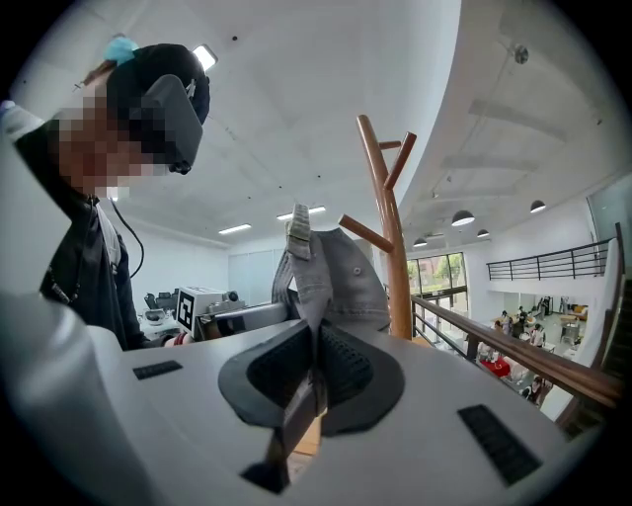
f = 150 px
Depth reading at the reddish-brown coat stand near <395, 257>? Reply in plain English. Close to 0.7 ft.
Which is nearest the camera out of point <187, 269> and point <200, 312>? Reply in plain English. It's point <200, 312>.
From where the camera is, is point <382, 162> the more distant one compared to point <419, 236>? Yes or no? no
depth from camera for point <455, 277>
Reply in plain English. Around 15.1 ft.
